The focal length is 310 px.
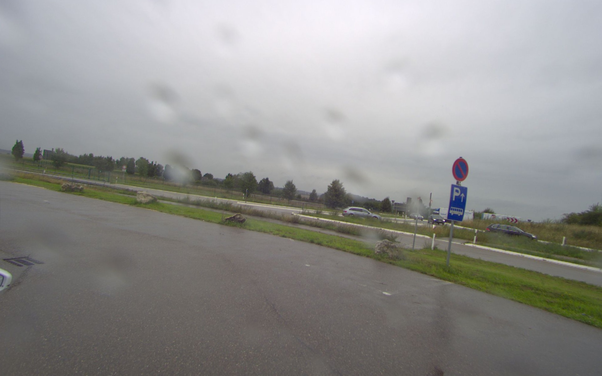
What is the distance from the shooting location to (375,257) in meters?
8.36

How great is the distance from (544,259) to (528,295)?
18257 mm

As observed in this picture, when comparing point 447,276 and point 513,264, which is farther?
point 513,264

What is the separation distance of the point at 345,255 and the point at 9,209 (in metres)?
9.70

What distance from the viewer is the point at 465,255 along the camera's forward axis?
18492mm

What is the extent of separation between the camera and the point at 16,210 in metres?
8.90

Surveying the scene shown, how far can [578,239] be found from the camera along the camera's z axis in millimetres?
33117

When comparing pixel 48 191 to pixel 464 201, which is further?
pixel 48 191

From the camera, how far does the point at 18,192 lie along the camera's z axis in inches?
552

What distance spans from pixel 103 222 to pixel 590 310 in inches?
444

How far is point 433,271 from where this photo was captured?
24.8 feet

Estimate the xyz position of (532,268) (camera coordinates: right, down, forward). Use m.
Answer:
(11.86, 3.59, 15.93)

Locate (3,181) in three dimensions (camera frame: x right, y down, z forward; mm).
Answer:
(-17868, -851, 18482)

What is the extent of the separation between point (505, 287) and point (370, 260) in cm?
296

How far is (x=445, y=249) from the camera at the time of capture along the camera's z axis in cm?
1964

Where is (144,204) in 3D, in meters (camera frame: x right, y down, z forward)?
(-7.45, 0.36, 14.55)

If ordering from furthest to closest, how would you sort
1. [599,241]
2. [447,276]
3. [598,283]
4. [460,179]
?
[599,241]
[598,283]
[460,179]
[447,276]

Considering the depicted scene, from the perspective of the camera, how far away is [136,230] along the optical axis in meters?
8.13

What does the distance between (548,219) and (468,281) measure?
54433 mm

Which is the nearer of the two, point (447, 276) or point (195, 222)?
point (447, 276)

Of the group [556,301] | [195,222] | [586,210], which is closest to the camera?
[556,301]

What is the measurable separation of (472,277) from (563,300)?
171 centimetres

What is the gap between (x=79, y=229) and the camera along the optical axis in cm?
738
